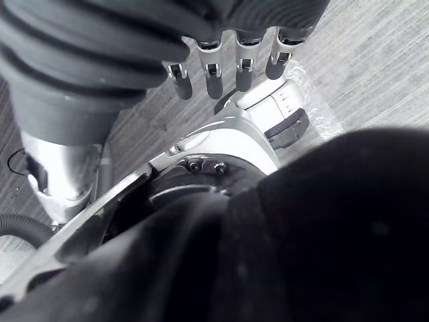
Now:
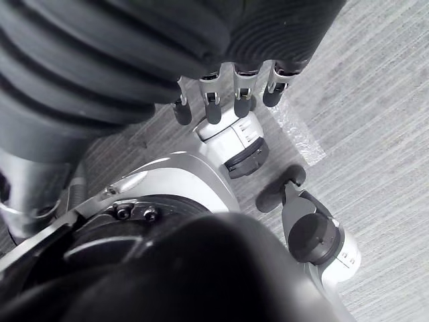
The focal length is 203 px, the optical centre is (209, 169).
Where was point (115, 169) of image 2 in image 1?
[138, 151]
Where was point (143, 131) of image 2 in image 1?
[163, 114]
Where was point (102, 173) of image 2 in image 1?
[126, 154]
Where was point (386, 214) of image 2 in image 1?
hidden
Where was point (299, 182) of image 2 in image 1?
hidden
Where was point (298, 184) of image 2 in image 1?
hidden
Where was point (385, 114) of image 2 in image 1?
[417, 93]
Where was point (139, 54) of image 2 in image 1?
on the gripper
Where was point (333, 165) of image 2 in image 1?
hidden
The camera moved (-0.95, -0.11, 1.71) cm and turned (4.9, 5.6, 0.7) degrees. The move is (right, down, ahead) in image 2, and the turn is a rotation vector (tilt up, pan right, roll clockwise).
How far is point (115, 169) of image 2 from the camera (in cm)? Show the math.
In image 1: (138, 151)
Lens distortion: small
Corrected for the turn = (138, 151) rotated by (-4.9, -5.6, -0.7) degrees = (115, 169)
Disparity in x = 115 − 115 = 0 px, too small to triangulate
Depth by eye ≈ 72.0 cm
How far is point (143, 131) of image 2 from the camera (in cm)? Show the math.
In image 1: (163, 114)
Lens distortion: small
Corrected for the turn = (163, 114) rotated by (-4.9, -5.6, -0.7) degrees = (142, 132)
Disparity in x = 142 − 143 = -1 px, too small to triangulate
Depth by eye ≈ 67.8 cm
